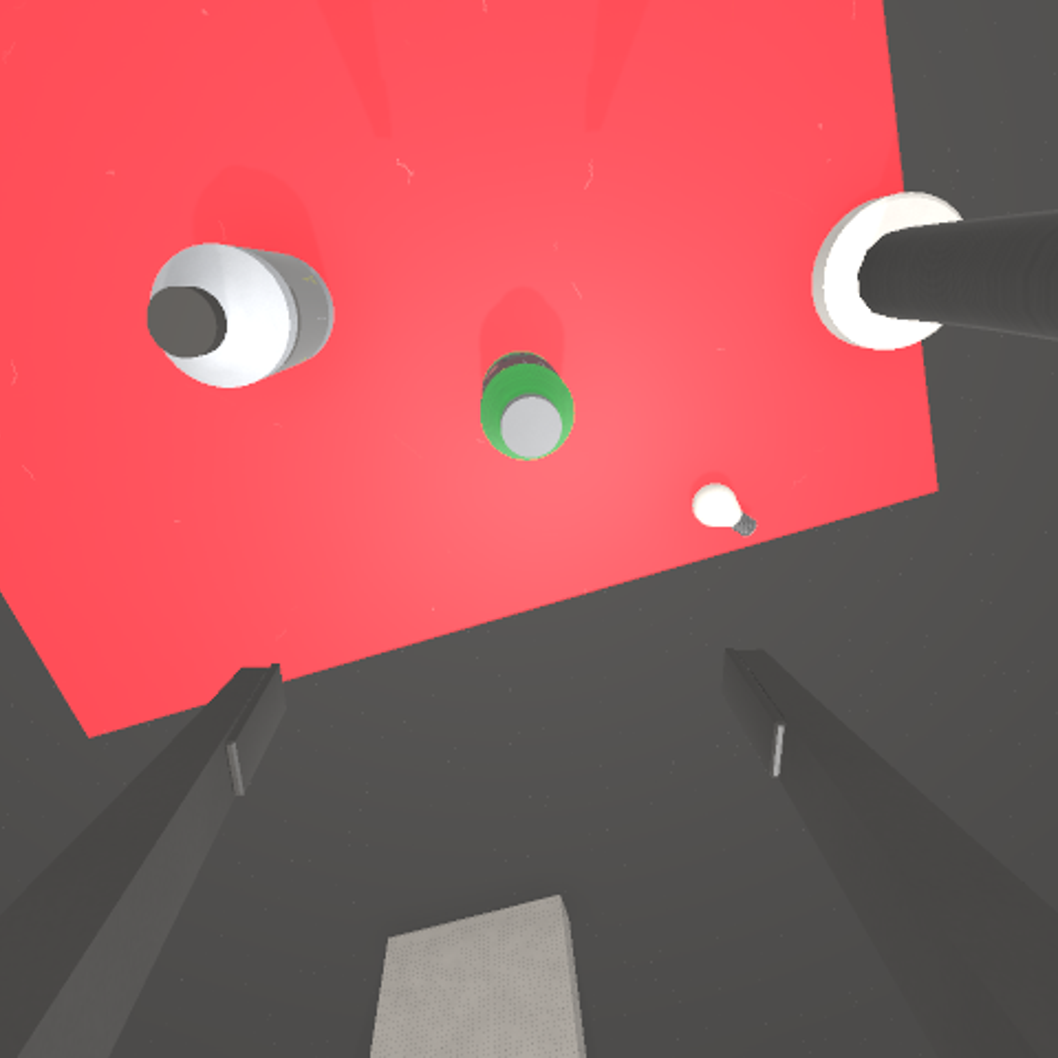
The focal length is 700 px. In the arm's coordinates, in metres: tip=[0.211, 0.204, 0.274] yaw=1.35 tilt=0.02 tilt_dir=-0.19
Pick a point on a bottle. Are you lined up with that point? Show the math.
Bottle: at (525, 406)
Where the gripper would land: (494, 429)
Error right in the picture ≈ 0.015 m
Error up in the picture ≈ 0.016 m
Picture right, in the arm's axes = (cos(yaw), sin(yaw)) = (cos(1.35), sin(1.35)) = (0.219, 0.976)
Picture up, in the arm's axes = (-sin(yaw), cos(yaw)) = (-0.976, 0.219)
Move = error right × picture right + error up × picture up = 0.015 × (0.219, 0.976) + 0.016 × (-0.976, 0.219) = (-0.012, 0.018) m
Target = tip + move = (0.211, 0.204) + (-0.012, 0.018) = (0.199, 0.222) m
Distance to move = √((-0.012)² + 0.018²) = 0.022 m
Lined up (within 0.02 m)? 0.022 ≥ 0.02, so no
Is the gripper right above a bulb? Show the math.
Bulb: at (721, 510)
Where the gripper would land: (494, 429)
Error right in the picture ≈ 0.147 m
Error up in the picture ≈ -0.074 m
Picture right, in the arm's axes = (cos(yaw), sin(yaw)) = (cos(1.35), sin(1.35)) = (0.219, 0.976)
Picture up, in the arm's axes = (-sin(yaw), cos(yaw)) = (-0.976, 0.219)
Move = error right × picture right + error up × picture up = 0.147 × (0.219, 0.976) + (-0.074) × (-0.976, 0.219) = (0.104, 0.127) m
Target = tip + move = (0.211, 0.204) + (0.104, 0.127) = (0.315, 0.331) m
Distance to move = √(0.104² + 0.127²) = 0.164 m
Lined up (within 0.02 m)? 0.164 ≥ 0.02, so no
